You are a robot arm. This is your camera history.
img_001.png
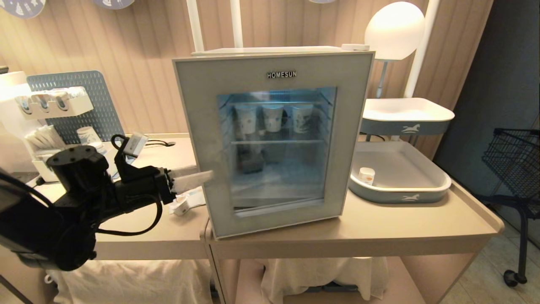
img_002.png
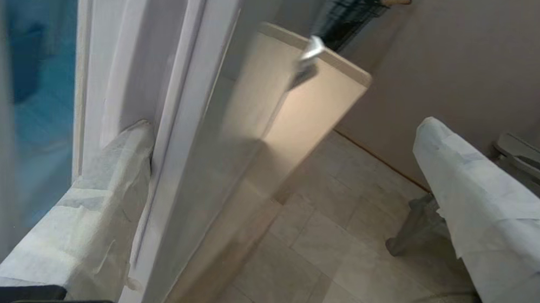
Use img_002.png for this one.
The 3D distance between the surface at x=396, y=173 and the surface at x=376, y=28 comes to 1.02 m.
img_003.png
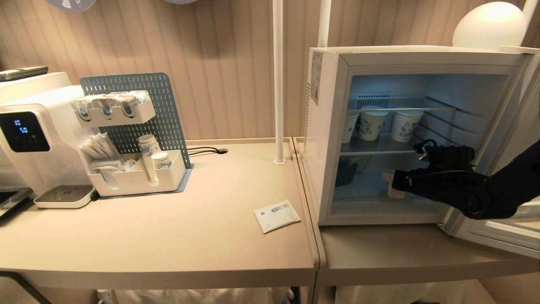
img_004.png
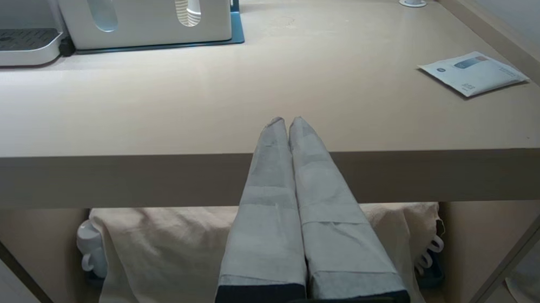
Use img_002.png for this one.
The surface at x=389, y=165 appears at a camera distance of 2.47 m.
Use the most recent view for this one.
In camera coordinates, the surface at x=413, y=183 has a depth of 0.45 m.
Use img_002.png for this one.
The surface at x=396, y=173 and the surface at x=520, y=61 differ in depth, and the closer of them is the surface at x=520, y=61.
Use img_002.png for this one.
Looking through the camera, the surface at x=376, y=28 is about 2.05 m away.
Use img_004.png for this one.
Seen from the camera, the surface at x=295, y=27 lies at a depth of 0.69 m.
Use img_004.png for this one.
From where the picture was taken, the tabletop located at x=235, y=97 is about 0.50 m away.
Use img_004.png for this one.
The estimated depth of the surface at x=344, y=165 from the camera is 0.42 m.
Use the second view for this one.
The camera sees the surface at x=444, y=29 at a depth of 1.90 m.
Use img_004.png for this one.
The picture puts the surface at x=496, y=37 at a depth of 0.61 m.
